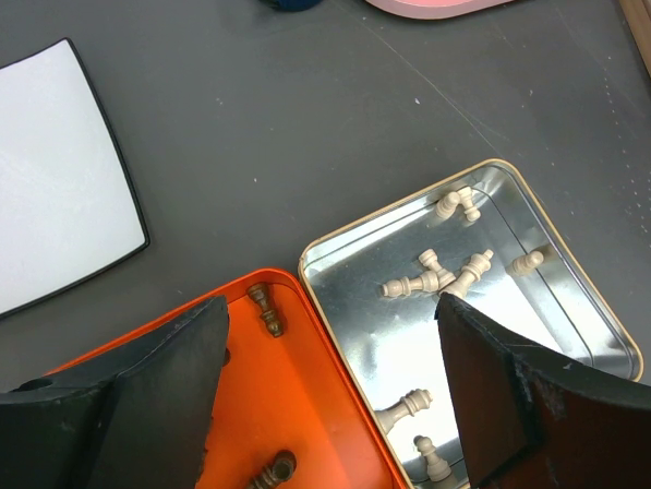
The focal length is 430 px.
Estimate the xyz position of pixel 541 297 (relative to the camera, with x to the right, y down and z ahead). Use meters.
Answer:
(0.176, 0.043, 0.343)

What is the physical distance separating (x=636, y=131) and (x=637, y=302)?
168 millimetres

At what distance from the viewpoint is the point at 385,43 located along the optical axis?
1.373 feet

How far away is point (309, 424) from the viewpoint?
1.006ft

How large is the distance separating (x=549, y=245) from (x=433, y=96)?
17.6 cm

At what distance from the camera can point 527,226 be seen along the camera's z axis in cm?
33.5

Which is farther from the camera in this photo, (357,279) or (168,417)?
(357,279)

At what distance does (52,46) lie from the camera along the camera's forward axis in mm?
378

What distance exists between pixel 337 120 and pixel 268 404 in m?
0.249

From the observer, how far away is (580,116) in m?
0.403

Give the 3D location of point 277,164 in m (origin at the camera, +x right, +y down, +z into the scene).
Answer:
(-0.042, -0.070, 0.373)

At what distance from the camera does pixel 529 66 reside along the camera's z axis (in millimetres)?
419

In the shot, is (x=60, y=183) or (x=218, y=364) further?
(x=60, y=183)

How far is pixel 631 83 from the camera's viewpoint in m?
0.418

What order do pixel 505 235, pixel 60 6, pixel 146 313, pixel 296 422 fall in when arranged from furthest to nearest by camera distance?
pixel 60 6
pixel 505 235
pixel 146 313
pixel 296 422

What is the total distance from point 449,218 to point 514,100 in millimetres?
145

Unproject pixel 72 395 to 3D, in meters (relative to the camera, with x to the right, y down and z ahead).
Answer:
(-0.039, 0.023, 0.065)

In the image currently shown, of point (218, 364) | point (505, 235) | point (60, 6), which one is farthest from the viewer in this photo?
point (60, 6)

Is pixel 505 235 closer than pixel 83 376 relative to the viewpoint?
No

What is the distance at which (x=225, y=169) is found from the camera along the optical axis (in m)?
0.369

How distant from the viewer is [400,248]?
1.150ft

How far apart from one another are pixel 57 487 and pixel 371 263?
0.965ft

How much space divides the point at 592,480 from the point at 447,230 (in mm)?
306
